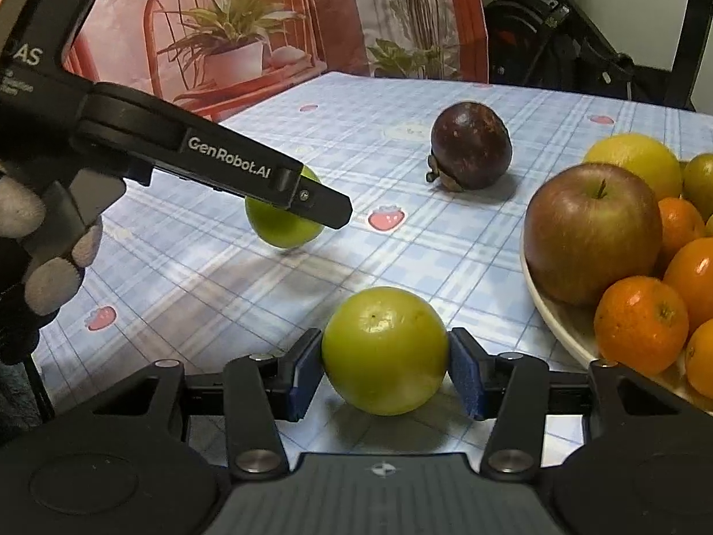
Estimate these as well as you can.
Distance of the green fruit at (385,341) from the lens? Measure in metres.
Roughly 0.121 metres.
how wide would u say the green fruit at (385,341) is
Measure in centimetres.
Roughly 4.0 centimetres.
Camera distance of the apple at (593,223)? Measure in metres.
Roughly 0.156 metres.
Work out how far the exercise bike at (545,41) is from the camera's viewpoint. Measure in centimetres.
Roughly 102.5 centimetres.
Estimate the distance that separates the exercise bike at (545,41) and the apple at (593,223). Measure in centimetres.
Roughly 106.9 centimetres.
